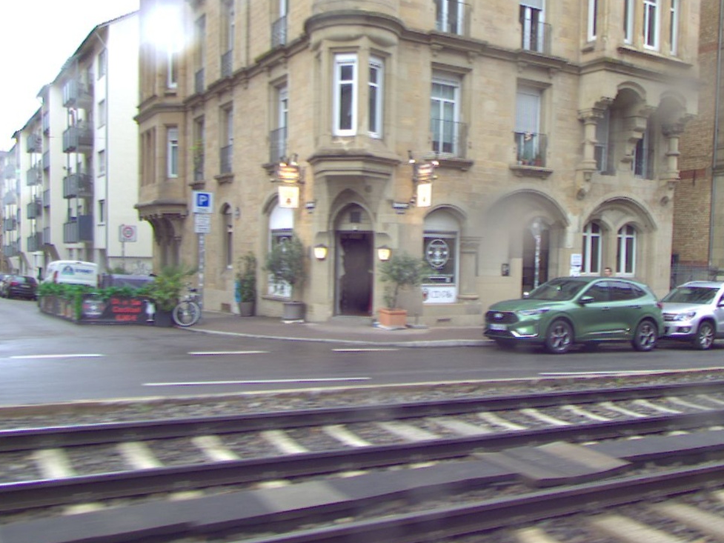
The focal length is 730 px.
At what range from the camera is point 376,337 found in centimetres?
1634

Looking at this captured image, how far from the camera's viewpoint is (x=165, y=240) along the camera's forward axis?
30858 mm

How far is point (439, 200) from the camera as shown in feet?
64.3

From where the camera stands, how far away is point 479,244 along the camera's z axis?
21031 millimetres

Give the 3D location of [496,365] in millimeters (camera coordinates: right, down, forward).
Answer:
(2108, 1419, 11351)

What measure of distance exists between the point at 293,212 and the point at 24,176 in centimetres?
5166

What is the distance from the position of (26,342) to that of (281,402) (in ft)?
9.95

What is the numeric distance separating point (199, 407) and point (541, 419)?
11.9 feet

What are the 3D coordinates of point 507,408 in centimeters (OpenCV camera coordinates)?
(165, 149, 822)

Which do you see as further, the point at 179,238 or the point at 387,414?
the point at 179,238

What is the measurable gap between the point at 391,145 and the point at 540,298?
18.8ft

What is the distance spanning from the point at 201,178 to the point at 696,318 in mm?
13290

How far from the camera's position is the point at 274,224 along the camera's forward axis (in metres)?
21.9

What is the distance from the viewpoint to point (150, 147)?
97.7 ft

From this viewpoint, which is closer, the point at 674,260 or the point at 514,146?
the point at 514,146

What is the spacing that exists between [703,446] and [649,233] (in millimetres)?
18762

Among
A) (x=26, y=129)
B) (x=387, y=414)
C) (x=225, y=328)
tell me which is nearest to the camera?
(x=387, y=414)

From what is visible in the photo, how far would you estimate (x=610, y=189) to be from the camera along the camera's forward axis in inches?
902

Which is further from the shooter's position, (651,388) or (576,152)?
(576,152)

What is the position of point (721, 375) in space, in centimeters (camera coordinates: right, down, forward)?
(528, 146, 1066)

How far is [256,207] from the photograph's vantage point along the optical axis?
881 inches

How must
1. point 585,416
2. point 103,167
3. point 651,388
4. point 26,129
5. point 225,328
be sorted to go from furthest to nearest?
point 26,129, point 103,167, point 225,328, point 651,388, point 585,416

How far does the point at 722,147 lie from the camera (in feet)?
85.5
